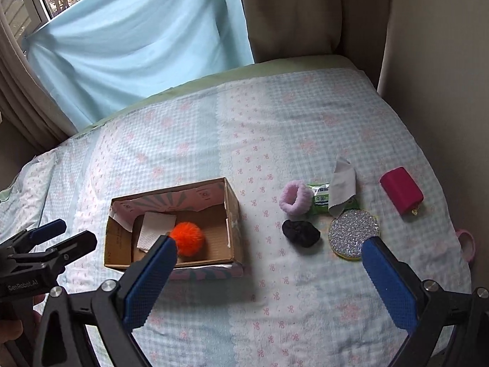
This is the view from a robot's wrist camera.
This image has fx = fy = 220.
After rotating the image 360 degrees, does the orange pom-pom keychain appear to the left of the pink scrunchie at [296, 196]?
yes
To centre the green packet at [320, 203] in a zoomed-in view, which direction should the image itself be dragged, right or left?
left
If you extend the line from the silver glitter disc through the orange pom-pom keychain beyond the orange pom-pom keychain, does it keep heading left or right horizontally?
left
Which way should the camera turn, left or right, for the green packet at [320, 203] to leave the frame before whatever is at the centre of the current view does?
left
